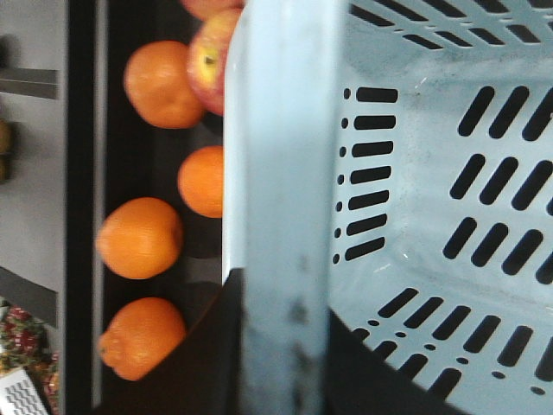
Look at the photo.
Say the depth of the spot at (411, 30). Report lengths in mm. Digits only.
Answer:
221
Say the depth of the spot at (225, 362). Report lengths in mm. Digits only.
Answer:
72
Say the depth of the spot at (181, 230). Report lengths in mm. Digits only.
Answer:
504
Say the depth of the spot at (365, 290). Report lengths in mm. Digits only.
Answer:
280
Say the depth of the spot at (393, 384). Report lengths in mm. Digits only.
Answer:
67
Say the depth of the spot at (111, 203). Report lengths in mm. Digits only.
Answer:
531
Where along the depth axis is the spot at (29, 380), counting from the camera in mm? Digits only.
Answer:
793
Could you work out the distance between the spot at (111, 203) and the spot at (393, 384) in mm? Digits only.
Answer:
510
